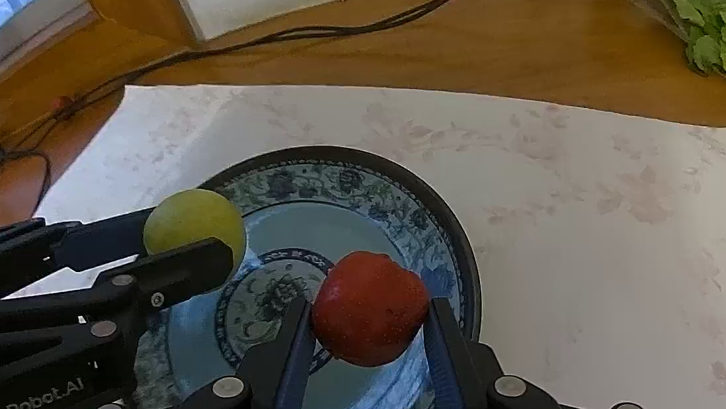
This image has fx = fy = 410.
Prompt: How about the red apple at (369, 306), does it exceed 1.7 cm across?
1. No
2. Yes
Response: 2

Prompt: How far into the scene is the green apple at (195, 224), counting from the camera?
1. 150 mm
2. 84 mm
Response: 1

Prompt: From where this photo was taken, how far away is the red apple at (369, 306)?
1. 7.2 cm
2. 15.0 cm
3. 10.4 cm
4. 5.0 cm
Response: 3

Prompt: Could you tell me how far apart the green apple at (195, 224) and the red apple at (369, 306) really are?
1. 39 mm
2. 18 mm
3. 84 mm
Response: 3

